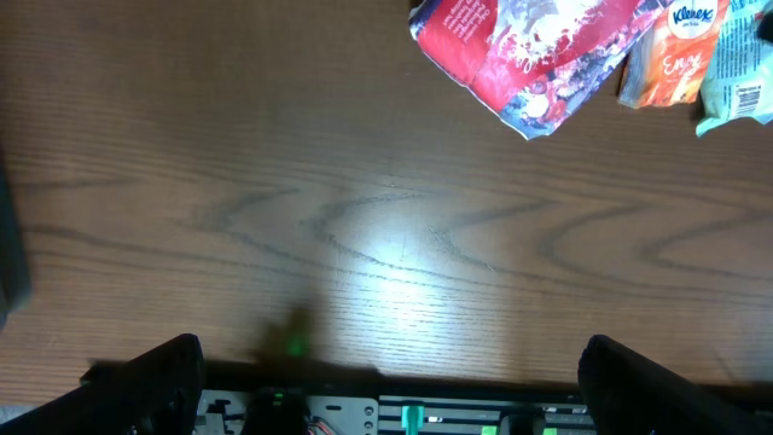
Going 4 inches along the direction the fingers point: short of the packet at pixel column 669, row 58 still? yes
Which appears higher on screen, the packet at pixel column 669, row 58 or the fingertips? the packet at pixel column 669, row 58
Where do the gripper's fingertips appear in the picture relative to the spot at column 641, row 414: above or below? above
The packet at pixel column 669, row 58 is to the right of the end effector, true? yes
